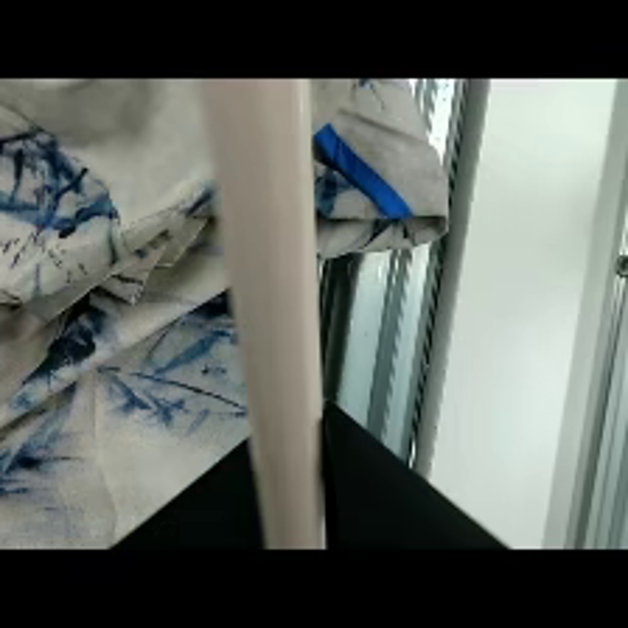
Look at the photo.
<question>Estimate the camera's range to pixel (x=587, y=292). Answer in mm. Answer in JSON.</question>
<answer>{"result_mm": 297}</answer>
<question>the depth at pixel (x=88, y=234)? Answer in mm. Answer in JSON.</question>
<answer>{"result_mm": 210}</answer>
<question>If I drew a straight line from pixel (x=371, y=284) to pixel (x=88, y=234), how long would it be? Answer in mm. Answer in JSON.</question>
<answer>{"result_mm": 122}</answer>
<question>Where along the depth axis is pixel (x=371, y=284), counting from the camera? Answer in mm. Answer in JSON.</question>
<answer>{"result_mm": 283}</answer>
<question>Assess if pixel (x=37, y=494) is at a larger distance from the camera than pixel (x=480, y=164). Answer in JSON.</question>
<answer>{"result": false}</answer>
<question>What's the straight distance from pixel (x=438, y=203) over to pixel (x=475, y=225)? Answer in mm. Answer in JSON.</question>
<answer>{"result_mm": 43}</answer>
